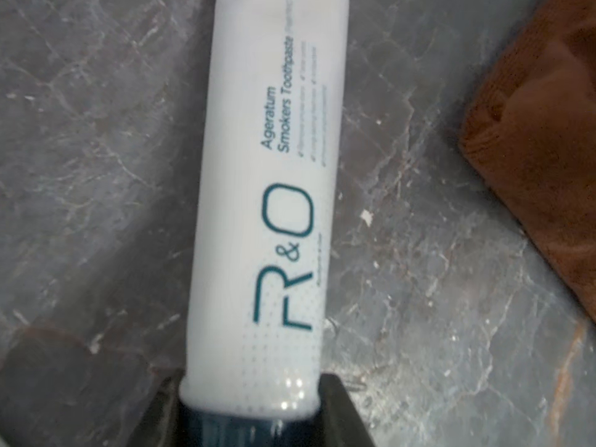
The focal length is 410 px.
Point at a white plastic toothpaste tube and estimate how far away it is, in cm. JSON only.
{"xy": [281, 13], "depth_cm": 12.2}
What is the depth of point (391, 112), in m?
0.148
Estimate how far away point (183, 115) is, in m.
0.128
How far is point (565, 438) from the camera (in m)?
0.138
